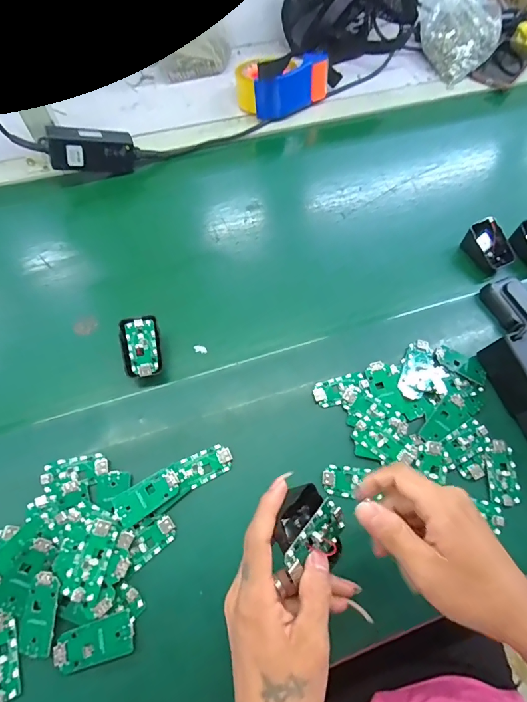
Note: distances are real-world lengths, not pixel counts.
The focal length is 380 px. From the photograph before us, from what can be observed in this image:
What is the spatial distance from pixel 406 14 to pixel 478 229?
513 mm

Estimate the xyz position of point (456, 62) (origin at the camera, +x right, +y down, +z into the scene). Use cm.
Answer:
(36.1, -54.1, 71.4)

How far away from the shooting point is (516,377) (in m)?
0.411

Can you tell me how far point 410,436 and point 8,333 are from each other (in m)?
0.595

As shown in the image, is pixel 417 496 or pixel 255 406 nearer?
pixel 417 496

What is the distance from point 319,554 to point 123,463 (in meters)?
0.220

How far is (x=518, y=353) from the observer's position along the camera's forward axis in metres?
0.402

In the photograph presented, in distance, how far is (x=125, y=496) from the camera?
37.3cm

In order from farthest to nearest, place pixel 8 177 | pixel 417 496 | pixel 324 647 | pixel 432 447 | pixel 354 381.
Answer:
pixel 8 177, pixel 354 381, pixel 432 447, pixel 417 496, pixel 324 647

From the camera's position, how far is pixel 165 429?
0.410 meters

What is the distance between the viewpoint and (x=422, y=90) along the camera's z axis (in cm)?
75.1

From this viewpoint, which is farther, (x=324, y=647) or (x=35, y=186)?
(x=35, y=186)

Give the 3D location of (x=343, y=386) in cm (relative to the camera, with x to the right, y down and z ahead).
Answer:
(9.1, 4.1, 43.5)

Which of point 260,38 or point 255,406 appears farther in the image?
point 260,38

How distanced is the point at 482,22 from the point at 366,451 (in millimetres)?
837

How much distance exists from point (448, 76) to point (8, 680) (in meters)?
1.058

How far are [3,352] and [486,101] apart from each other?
3.275 feet

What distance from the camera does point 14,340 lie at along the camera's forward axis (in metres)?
0.602

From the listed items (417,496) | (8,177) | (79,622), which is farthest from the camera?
(8,177)

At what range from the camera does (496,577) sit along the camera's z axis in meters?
0.248

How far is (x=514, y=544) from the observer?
37.5 centimetres

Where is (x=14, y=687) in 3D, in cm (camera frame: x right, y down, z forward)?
(-20.7, 27.9, 31.6)

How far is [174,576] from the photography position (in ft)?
1.169
